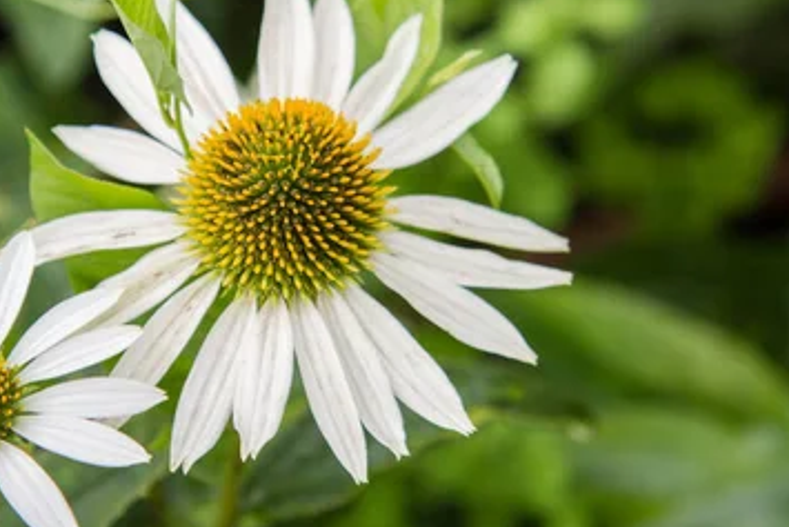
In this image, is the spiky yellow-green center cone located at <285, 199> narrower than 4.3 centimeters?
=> Yes.
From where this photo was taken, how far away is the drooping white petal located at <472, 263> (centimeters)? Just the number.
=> 33.9
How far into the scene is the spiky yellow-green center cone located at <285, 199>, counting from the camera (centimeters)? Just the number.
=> 35.4
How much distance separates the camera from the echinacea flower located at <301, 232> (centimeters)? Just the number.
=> 34.3
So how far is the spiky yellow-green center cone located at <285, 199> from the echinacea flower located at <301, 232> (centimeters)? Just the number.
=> 1.2
